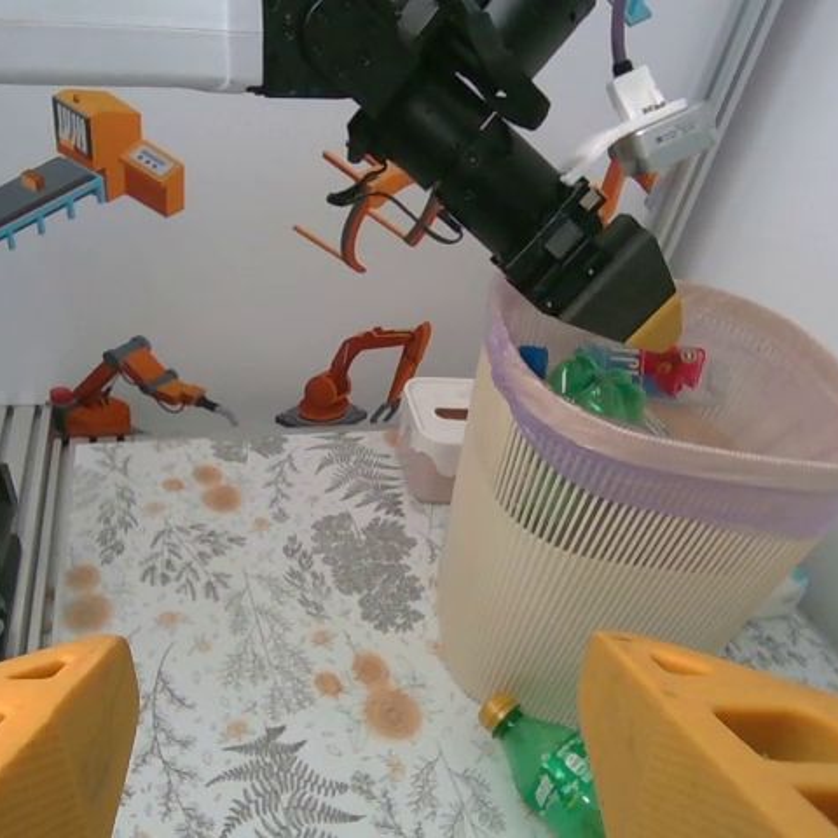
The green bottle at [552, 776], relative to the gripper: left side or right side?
right
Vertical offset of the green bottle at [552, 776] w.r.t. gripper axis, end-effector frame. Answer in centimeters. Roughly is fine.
35 cm down
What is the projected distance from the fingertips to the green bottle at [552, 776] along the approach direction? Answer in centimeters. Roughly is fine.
roughly 24 cm
